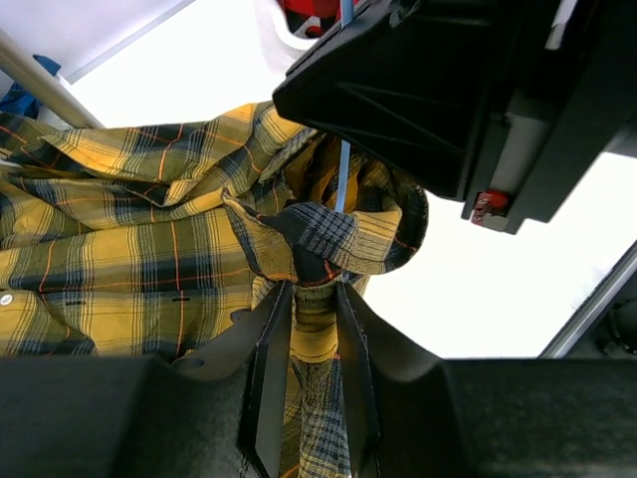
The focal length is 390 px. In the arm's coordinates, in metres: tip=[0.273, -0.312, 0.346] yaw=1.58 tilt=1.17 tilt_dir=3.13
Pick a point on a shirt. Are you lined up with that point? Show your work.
Shirt: at (146, 234)
Where the gripper would land if lowered vertically: (315, 292)
Error right in the image ≈ -0.179 m
Error up in the image ≈ 0.109 m
Image right, in the arm's axes = (cos(yaw), sin(yaw)) = (cos(1.58), sin(1.58)) = (-0.009, 1.000)
Image up, in the arm's axes = (-sin(yaw), cos(yaw)) = (-1.000, -0.009)
Move = error right * image right + error up * image up = -0.179 * (-0.009, 1.000) + 0.109 * (-1.000, -0.009) = (-0.107, -0.180) m
Goal = tip + move = (0.273, -0.312) + (-0.107, -0.180) = (0.166, -0.492) m
Length of the move = sqrt((-0.107)^2 + (-0.180)^2) = 0.209 m
Lined up (within 0.02 m)? 0.209 >= 0.02, so no
